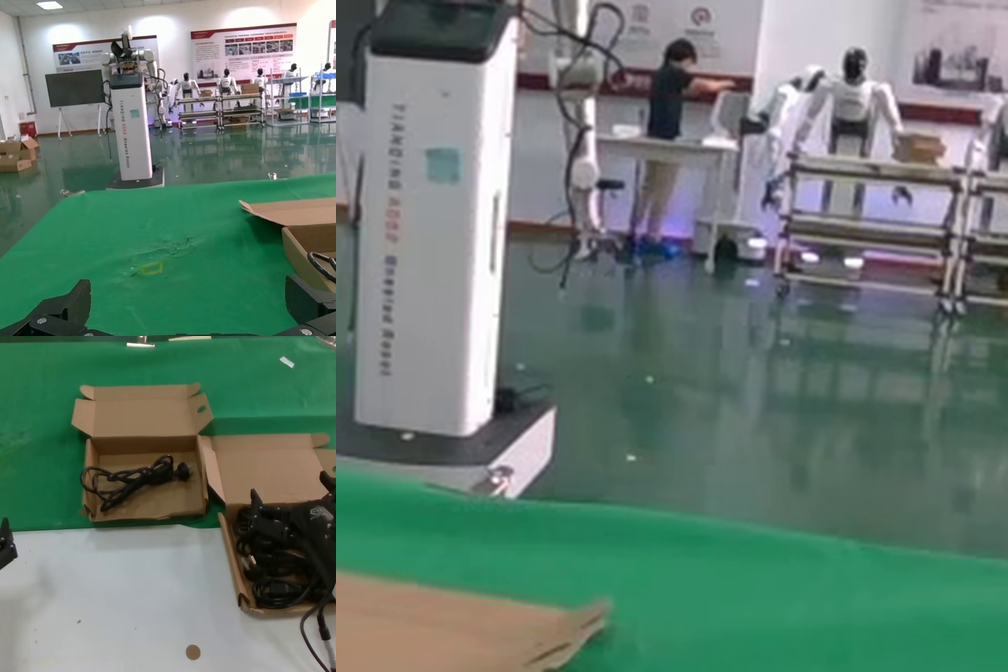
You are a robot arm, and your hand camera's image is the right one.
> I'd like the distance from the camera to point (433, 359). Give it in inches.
The camera is 100.3 inches from point (433, 359).
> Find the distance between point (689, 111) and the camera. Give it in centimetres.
That's 647.9 centimetres.
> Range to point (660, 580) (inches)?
Looks like 27.2 inches.
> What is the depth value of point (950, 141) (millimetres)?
Depth: 6369 millimetres.
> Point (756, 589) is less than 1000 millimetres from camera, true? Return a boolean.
True
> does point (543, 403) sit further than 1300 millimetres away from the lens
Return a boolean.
True
